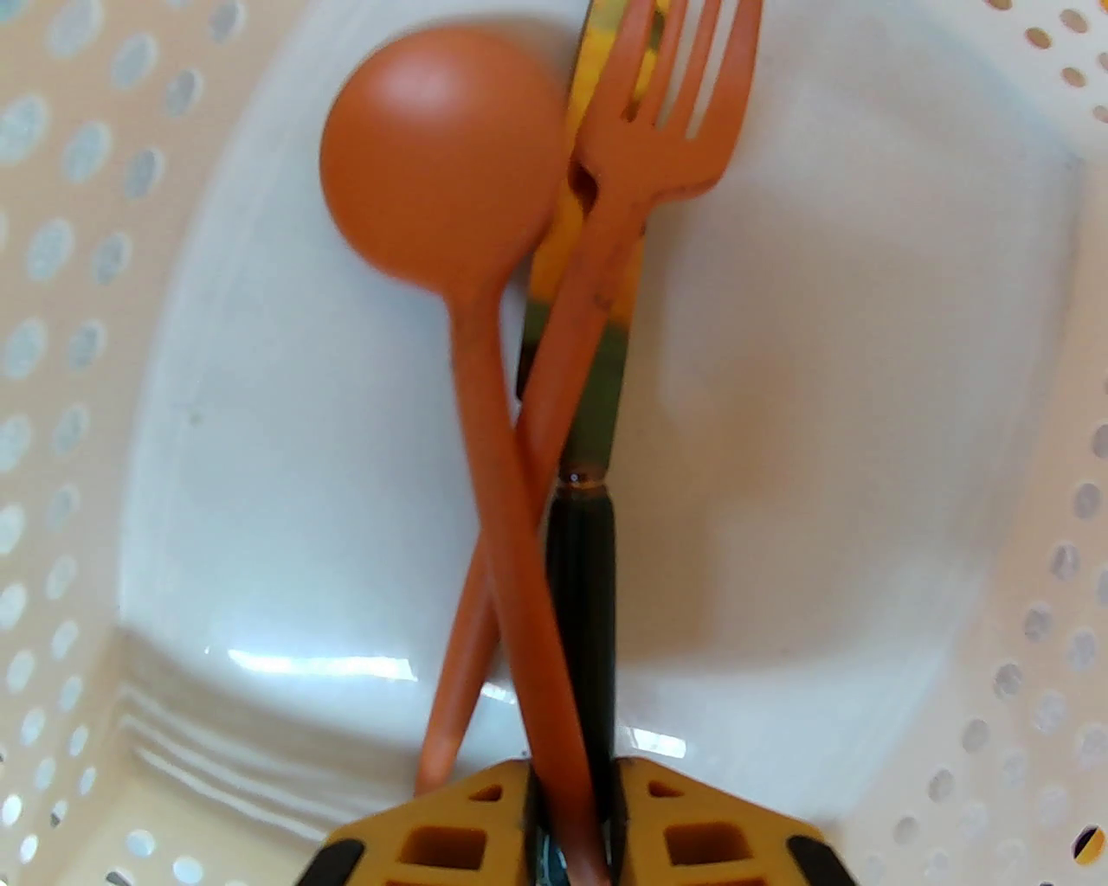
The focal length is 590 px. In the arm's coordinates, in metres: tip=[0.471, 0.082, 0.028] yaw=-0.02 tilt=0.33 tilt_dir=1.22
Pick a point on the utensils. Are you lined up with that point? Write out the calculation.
Utensils: pixel (511, 536)
Going straight down, the gripper lands at: (575, 764)
Offset right in the picture ≈ -0.009 m
Offset up in the picture ≈ 0.043 m
Picture right, in the arm's axes = (cos(yaw), sin(yaw)) = (cos(-0.02), sin(-0.02)) = (1.000, -0.020)
Picture up, in the arm's axes = (-sin(yaw), cos(yaw)) = (0.020, 1.000)
Move = offset right × picture right + offset up × picture up = -0.009 × (1.000, -0.020) + 0.043 × (0.020, 1.000) = (-0.008, 0.043) m
New position = tip + move = (0.471, 0.082) + (-0.008, 0.043) = (0.463, 0.125) m
Distance to move = √((-0.008)² + 0.043²) = 0.044 m
Lined up (within 0.02 m)? 0.044 ≥ 0.02, so no
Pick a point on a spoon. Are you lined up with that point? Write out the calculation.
Spoon: pixel (441, 145)
Going straight down, the gripper lands at: (575, 764)
Offset right in the picture ≈ -0.018 m
Offset up in the picture ≈ 0.097 m
Picture right, in the arm's axes = (cos(yaw), sin(yaw)) = (cos(-0.02), sin(-0.02)) = (1.000, -0.020)
Picture up, in the arm's axes = (-sin(yaw), cos(yaw)) = (0.020, 1.000)
Move = offset right × picture right + offset up × picture up = -0.018 × (1.000, -0.020) + 0.097 × (0.020, 1.000) = (-0.016, 0.097) m
New position = tip + move = (0.471, 0.082) + (-0.016, 0.097) = (0.455, 0.179) m
Distance to move = √((-0.016)² + 0.097²) = 0.098 m
Lined up (within 0.02 m)? 0.098 ≥ 0.02, so no
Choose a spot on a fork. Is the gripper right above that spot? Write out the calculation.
Fork: pixel (659, 131)
Going straight down, the gripper lands at: (575, 764)
Offset right in the picture ≈ 0.014 m
Offset up in the picture ≈ 0.101 m
Picture right, in the arm's axes = (cos(yaw), sin(yaw)) = (cos(-0.02), sin(-0.02)) = (1.000, -0.020)
Picture up, in the arm's axes = (-sin(yaw), cos(yaw)) = (0.020, 1.000)
Move = offset right × picture right + offset up × picture up = 0.014 × (1.000, -0.020) + 0.101 × (0.020, 1.000) = (0.016, 0.101) m
New position = tip + move = (0.471, 0.082) + (0.016, 0.101) = (0.487, 0.183) m
Distance to move = √(0.016² + 0.101²) = 0.102 m
Lined up (within 0.02 m)? 0.102 ≥ 0.02, so no
